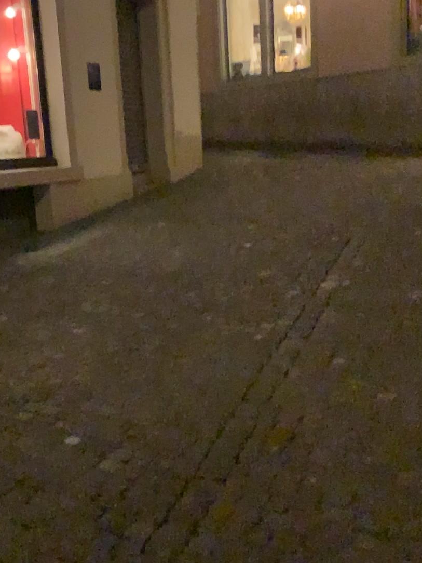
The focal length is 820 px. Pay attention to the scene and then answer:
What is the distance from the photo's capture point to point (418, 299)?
16.7ft

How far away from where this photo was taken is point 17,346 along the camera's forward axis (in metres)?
4.58

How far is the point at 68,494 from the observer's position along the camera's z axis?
297cm

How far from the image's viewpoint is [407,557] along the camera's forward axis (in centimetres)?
239

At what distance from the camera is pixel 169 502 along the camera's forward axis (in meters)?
2.90

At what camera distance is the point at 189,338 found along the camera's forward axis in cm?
466

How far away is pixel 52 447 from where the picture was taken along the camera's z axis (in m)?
3.35

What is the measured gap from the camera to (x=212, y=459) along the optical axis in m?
3.21

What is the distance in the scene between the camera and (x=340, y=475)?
116 inches
